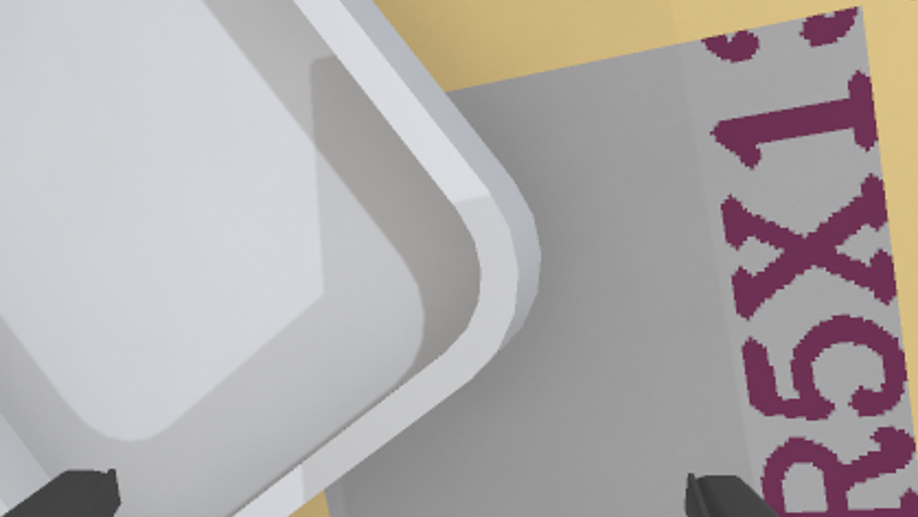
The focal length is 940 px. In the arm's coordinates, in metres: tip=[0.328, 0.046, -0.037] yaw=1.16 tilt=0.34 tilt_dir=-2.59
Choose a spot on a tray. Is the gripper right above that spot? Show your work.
Tray: at (136, 207)
Spot straight below the gripper: (519, 358)
Offset right in the image ≈ -0.077 m
Offset up in the image ≈ 0.025 m
Image right, in the arm's axes = (cos(yaw), sin(yaw)) = (cos(1.16), sin(1.16)) = (0.399, 0.917)
Image up, in the arm's axes = (-sin(yaw), cos(yaw)) = (-0.917, 0.399)
Move = offset right * image right + offset up * image up = -0.077 * (0.399, 0.917) + 0.025 * (-0.917, 0.399) = (-0.054, -0.061) m
Target = tip + move = (0.328, 0.046) + (-0.054, -0.061) = (0.274, -0.015) m
Length of the move = sqrt((-0.054)^2 + (-0.061)^2) = 0.081 m
Lined up (within 0.02 m)? 0.081 >= 0.02, so no
